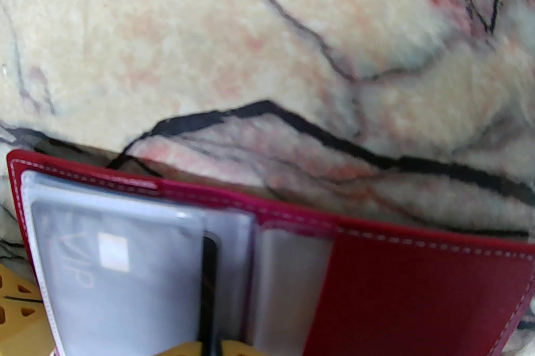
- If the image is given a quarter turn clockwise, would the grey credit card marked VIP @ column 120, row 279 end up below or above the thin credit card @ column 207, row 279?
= above
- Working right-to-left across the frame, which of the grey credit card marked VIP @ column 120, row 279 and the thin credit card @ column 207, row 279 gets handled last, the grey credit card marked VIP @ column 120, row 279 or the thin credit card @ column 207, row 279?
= the grey credit card marked VIP
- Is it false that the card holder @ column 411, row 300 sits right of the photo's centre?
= no
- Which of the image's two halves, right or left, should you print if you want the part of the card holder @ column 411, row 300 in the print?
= right
